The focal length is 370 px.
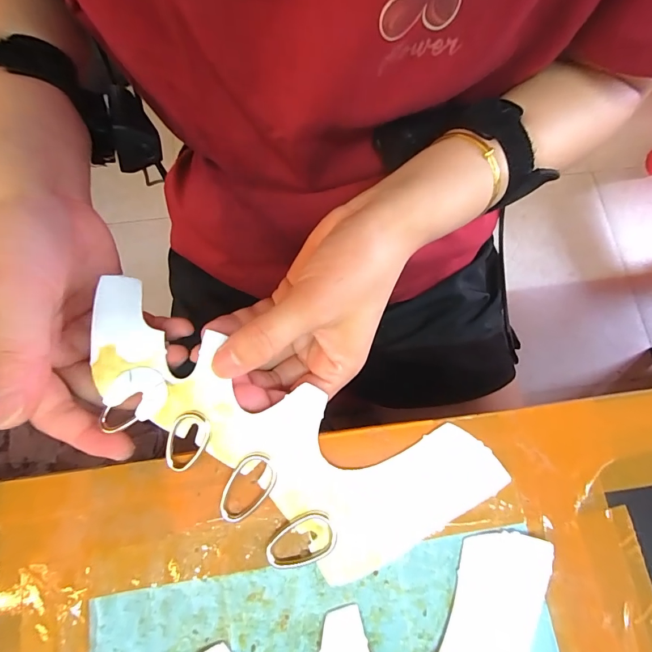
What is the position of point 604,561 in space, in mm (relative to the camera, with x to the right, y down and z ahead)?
(131, 111, 175)

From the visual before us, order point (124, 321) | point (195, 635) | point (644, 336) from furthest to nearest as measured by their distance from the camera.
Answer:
point (644, 336)
point (124, 321)
point (195, 635)

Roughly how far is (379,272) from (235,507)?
0.435 ft

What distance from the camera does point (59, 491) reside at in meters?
0.18

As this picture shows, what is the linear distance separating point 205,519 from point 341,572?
67 millimetres

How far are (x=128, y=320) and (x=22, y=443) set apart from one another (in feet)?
2.23

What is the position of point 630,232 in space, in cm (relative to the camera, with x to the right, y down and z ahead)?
(85.9, -26.3, 105.1)

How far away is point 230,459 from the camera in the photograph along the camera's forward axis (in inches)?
6.98

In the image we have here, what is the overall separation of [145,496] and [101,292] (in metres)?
0.10

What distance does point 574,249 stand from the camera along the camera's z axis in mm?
1017

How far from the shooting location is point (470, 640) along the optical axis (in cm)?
16.4

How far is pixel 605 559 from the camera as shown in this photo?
0.17 m

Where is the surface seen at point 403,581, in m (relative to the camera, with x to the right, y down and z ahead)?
(0.036, 0.117, 0.171)

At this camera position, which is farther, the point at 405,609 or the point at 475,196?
the point at 475,196

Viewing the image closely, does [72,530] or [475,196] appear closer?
[72,530]

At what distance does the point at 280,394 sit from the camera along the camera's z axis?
20.0 centimetres

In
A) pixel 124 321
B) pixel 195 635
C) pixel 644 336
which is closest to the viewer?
pixel 195 635

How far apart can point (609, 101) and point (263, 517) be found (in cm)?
31.4

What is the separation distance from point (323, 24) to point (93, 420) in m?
0.22

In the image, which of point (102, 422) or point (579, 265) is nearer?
point (102, 422)

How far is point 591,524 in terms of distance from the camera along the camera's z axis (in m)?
0.18

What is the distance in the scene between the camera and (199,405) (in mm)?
181

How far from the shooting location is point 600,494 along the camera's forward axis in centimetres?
18.2
